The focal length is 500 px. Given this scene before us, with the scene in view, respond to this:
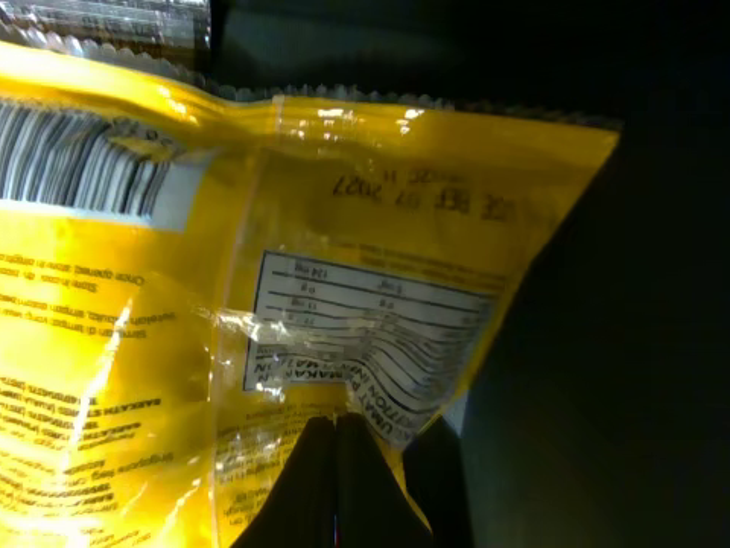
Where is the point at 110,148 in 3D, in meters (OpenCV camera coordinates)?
(-0.044, -0.022, 0.082)

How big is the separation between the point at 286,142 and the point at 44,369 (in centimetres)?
6.1

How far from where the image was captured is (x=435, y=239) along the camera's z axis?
0.098 m

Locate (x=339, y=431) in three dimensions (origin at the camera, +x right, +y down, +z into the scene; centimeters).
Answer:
(-0.5, 2.7, 8.6)

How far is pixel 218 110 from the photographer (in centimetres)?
9.1

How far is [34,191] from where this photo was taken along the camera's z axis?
0.081 meters

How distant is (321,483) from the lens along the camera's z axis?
0.230ft

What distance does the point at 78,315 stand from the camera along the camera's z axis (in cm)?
8.4

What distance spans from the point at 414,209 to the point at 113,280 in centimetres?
5.7

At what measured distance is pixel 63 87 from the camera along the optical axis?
8.6 cm

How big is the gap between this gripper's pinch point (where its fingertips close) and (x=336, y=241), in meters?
0.041

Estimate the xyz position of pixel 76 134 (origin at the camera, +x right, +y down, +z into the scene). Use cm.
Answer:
(-5.1, -2.4, 8.3)

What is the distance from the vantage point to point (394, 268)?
0.097 m

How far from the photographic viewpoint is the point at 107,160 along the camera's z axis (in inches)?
3.19

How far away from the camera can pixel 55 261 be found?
0.269 feet

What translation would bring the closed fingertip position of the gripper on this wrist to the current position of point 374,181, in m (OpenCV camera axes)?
(0.009, -0.052, 0.001)

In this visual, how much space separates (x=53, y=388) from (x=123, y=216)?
35 mm

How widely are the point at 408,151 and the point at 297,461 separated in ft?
0.196

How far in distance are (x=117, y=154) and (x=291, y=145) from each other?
0.031 metres

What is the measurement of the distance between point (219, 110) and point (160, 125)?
1.1 centimetres
